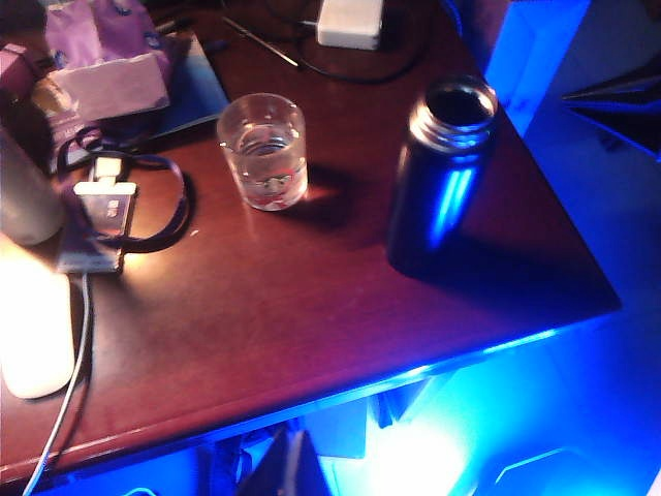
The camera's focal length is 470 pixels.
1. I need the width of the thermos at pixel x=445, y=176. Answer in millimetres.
58mm
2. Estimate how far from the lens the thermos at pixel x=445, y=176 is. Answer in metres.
0.319m
